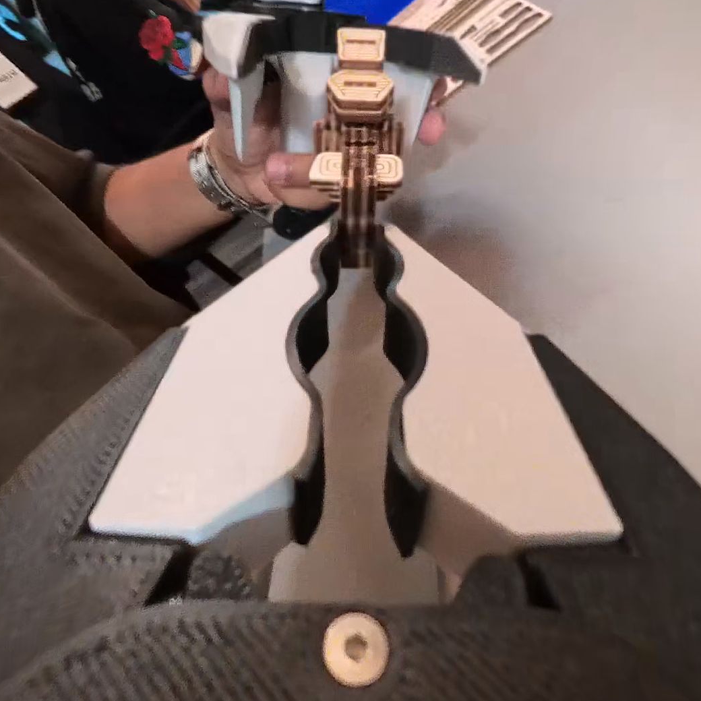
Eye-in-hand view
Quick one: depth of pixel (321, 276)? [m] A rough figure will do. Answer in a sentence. From the viewpoint of this photo, pixel (321, 276) is 0.11 metres away.
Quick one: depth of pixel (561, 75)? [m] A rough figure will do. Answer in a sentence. From the viewpoint of this photo, pixel (561, 75) is 0.29 metres away.
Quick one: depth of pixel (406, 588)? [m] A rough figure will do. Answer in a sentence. From the viewpoint of this photo, pixel (406, 588) is 0.19 metres away.
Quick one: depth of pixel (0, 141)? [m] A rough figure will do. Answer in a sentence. From the viewpoint of this photo, pixel (0, 141) is 0.36 metres away.
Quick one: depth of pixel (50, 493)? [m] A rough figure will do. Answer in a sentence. From the viewpoint of this photo, pixel (50, 493) is 0.07 metres away.
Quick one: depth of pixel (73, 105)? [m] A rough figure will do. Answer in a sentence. From the viewpoint of this photo, pixel (73, 105) is 0.93 metres away.
